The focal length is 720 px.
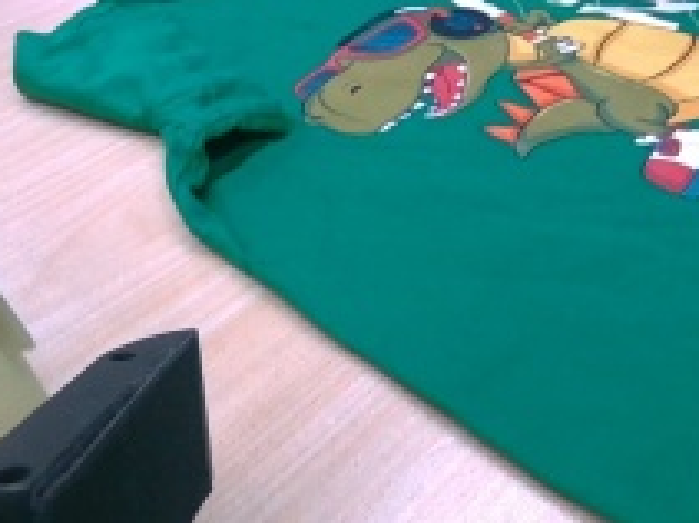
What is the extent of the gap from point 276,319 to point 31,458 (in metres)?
0.129

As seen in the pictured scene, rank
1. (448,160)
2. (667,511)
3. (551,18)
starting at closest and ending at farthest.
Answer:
1. (667,511)
2. (448,160)
3. (551,18)

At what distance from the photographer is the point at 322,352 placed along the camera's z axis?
0.607 ft

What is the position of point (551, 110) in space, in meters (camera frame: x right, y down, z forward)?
(0.072, -0.053, 0.251)

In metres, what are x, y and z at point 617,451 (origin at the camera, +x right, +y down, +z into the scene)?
(0.057, 0.040, 0.144)

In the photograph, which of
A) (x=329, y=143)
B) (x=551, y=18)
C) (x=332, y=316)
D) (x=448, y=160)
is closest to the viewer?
(x=332, y=316)

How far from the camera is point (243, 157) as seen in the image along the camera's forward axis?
10.22 inches

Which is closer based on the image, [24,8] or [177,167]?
[177,167]

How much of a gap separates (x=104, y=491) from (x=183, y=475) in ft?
0.058

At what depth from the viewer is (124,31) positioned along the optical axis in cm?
34.8

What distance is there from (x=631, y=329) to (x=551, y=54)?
14.8cm

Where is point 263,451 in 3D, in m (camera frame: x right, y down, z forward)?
(-0.019, 0.044, 0.165)

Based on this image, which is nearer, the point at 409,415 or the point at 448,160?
the point at 409,415

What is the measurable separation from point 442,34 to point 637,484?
22.6 cm

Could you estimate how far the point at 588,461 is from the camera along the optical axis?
14.4cm

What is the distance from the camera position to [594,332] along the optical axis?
170mm

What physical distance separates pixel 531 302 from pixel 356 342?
46 mm

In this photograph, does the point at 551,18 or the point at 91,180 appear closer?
the point at 91,180

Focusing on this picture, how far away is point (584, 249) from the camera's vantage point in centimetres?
19.3

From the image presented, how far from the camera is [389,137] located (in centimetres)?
25.5

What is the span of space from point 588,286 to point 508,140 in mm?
75

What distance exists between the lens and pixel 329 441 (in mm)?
163

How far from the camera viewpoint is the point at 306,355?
0.608ft
